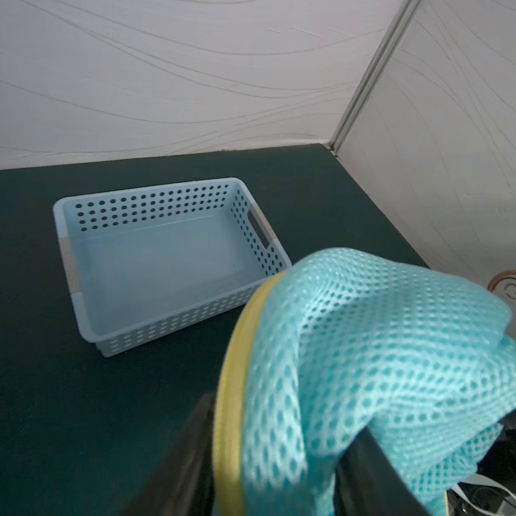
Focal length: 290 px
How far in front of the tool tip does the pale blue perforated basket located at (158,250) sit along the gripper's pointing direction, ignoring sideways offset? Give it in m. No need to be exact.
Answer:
0.37 metres
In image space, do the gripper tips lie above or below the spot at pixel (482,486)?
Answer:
Above
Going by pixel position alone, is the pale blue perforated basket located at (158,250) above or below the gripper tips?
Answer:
Above
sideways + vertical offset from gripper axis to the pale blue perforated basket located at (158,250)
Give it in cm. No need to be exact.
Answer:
Left 19 centimetres, down 13 centimetres
